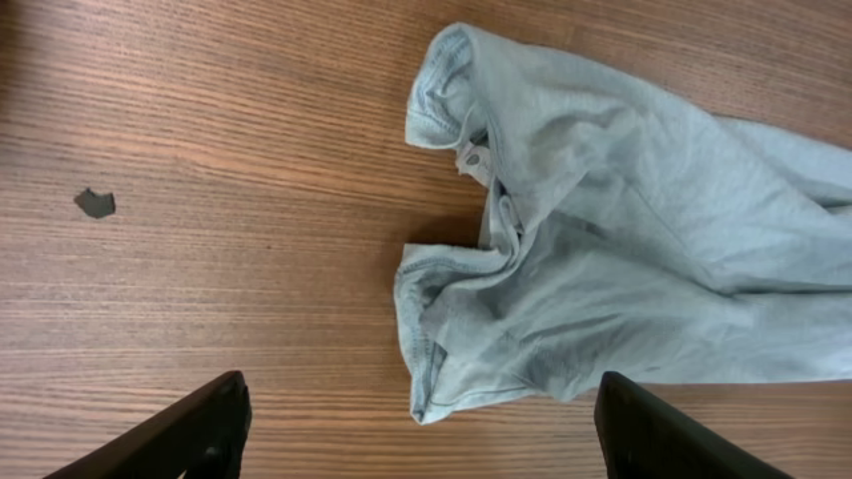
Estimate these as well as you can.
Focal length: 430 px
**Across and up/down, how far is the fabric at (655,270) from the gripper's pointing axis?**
right by 14.4 cm, down by 6.3 cm

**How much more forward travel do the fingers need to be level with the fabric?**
around 16.4 cm

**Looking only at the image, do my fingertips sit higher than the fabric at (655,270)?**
no

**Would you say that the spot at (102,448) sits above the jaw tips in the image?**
no

